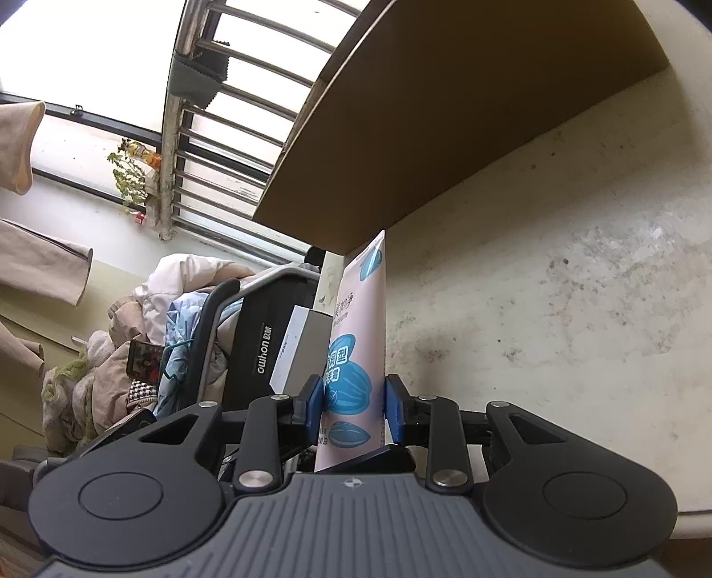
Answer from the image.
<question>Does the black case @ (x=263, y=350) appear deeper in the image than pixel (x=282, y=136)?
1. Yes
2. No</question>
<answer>2. No</answer>
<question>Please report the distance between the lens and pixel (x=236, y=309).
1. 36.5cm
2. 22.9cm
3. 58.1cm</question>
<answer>3. 58.1cm</answer>
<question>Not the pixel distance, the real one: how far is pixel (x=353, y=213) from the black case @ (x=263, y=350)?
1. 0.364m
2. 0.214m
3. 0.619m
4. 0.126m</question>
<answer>1. 0.364m</answer>
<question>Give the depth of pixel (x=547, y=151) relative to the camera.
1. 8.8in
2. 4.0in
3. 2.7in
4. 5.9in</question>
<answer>4. 5.9in</answer>
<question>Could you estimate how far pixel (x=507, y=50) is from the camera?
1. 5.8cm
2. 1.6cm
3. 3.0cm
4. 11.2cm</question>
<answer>4. 11.2cm</answer>
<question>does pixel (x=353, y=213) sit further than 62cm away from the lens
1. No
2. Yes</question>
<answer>1. No</answer>
